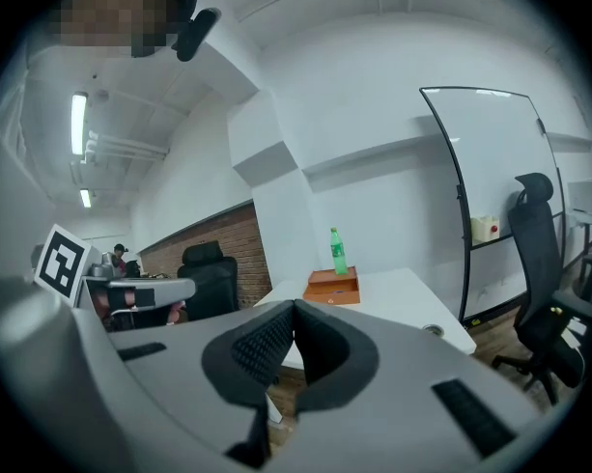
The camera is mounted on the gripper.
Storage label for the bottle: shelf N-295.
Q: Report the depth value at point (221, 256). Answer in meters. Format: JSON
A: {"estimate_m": 1.059}
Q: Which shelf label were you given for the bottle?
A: The label I was given for the bottle is shelf N-295.
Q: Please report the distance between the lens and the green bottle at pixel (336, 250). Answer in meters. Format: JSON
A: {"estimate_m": 0.702}
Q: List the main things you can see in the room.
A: Bottle, orange-brown box, white table, office chairs, whiteboard
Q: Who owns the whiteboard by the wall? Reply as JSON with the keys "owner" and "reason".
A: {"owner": null, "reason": "The photo can't show who owns it."}
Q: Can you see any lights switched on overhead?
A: Yes, there are lit lights on the ceiling.
